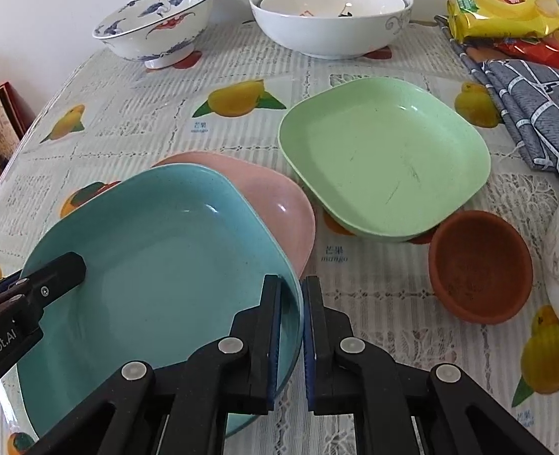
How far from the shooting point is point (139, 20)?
14.24 inches

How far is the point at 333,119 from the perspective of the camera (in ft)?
0.815

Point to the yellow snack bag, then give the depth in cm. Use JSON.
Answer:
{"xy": [507, 8], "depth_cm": 23.4}

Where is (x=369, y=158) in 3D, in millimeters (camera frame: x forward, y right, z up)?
(231, 70, 53)

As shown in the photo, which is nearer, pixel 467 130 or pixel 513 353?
pixel 513 353

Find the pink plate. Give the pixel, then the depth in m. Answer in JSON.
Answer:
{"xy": [280, 200], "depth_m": 0.185}

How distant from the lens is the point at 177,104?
298 mm

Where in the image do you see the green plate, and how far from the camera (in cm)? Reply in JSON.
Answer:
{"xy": [386, 160], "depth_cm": 22.8}

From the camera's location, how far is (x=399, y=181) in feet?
0.710

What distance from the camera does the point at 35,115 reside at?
570 mm

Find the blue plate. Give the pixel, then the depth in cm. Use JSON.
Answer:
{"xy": [164, 266], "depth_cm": 15.7}

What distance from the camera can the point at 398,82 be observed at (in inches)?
9.29

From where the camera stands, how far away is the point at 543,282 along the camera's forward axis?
16.0 centimetres

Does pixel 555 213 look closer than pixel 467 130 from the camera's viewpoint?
Yes

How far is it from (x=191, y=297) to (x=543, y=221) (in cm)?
25.8

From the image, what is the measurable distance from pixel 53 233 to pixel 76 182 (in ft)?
0.476

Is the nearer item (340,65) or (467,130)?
(467,130)

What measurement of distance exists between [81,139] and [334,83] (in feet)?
0.943

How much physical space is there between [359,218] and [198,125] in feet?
0.563

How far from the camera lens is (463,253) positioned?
0.555 ft

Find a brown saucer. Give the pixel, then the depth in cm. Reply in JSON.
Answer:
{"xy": [479, 266], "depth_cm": 16.6}

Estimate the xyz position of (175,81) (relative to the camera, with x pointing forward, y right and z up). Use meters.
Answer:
(0.328, -0.127, 0.171)
